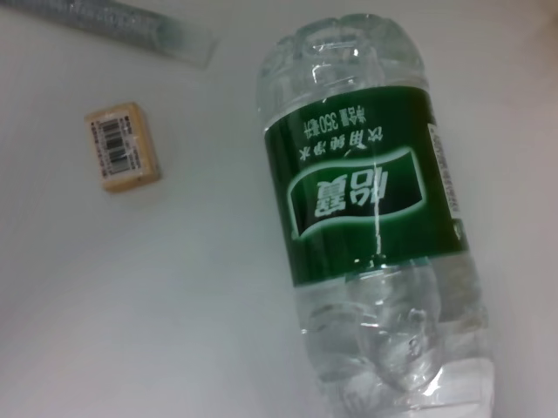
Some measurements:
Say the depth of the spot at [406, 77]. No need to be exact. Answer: Somewhere near 17 centimeters.
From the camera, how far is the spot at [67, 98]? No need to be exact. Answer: Maybe 23 centimeters.
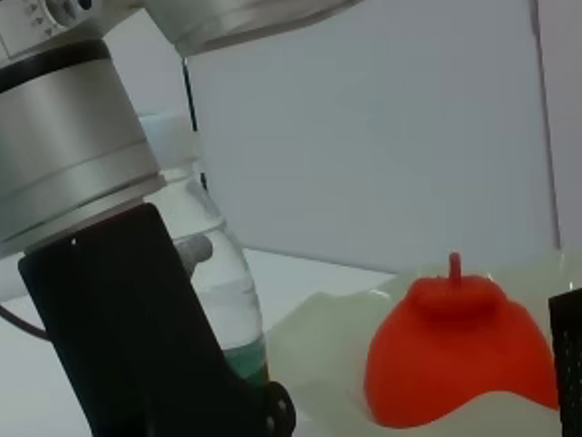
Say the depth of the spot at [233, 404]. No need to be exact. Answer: Somewhere near 34 centimeters.
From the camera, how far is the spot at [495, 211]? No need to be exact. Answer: Maybe 77 centimeters.
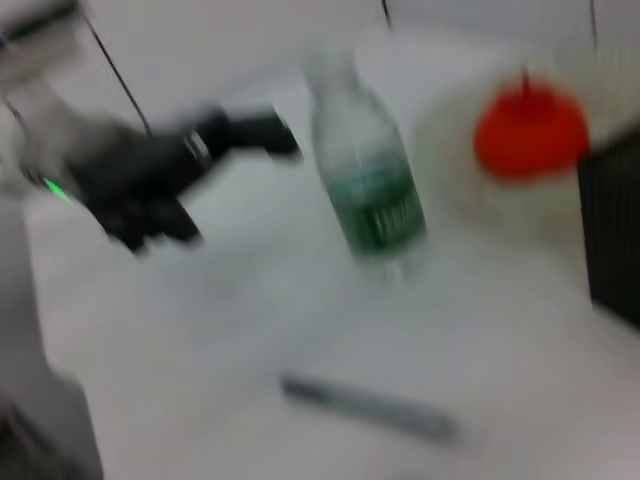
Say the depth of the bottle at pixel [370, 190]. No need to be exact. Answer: Somewhere near 39 centimeters.
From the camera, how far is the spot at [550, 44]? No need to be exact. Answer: Maybe 66 centimeters.
